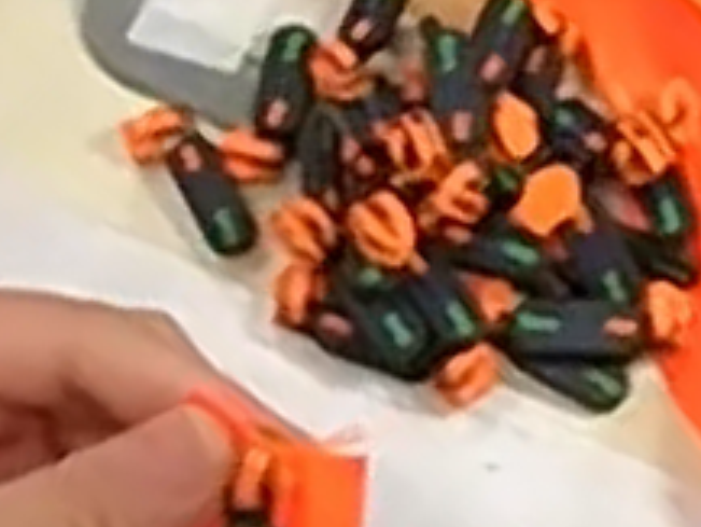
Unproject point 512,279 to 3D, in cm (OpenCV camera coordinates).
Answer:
(3.2, 0.3, 40.7)

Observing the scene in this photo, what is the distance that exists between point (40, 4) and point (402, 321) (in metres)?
0.110

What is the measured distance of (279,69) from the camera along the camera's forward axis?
0.427 meters

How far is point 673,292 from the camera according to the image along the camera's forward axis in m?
0.408

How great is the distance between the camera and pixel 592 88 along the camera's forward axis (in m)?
0.429

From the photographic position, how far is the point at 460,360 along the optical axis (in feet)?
1.322

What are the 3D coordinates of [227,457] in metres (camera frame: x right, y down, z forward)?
(-0.020, 0.031, 0.329)

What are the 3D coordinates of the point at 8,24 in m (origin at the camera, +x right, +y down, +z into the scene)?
(-0.073, -0.051, 0.441)

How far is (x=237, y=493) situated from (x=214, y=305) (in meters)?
0.090

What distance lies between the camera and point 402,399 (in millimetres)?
410

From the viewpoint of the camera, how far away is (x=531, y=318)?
404mm

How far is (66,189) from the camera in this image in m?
0.422

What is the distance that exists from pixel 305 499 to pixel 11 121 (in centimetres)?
13.4

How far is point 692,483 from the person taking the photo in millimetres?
406

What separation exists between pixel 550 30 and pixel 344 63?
0.044m

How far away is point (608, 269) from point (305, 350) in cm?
6.2

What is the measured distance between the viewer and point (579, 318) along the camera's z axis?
0.406 m
